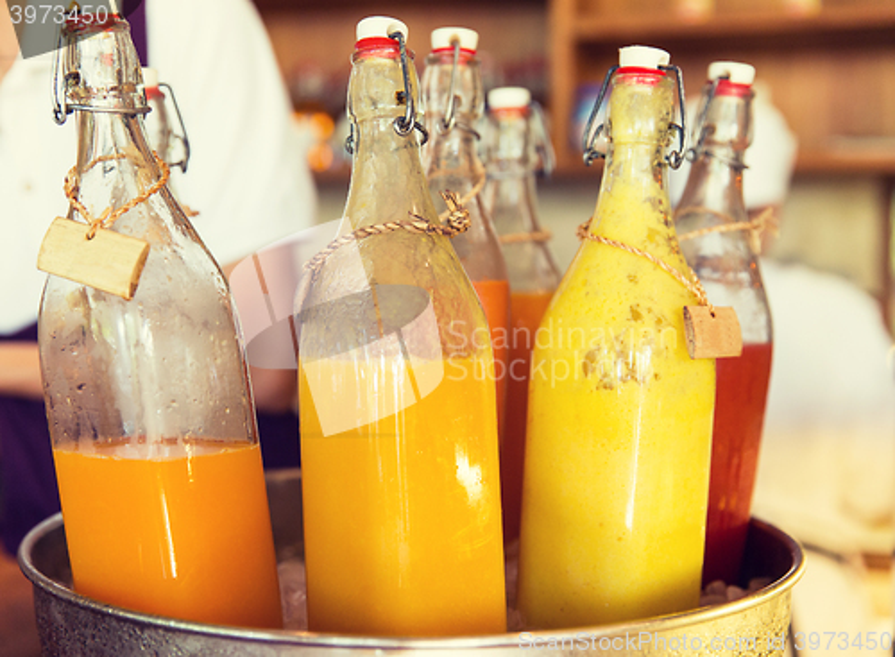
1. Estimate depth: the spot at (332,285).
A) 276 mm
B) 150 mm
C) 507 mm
C
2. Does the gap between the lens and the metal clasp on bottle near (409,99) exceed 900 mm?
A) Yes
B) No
B
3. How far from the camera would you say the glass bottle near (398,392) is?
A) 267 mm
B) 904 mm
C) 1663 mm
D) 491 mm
D
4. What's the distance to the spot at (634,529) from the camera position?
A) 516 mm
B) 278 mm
A
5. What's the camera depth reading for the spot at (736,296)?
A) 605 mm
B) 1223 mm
A
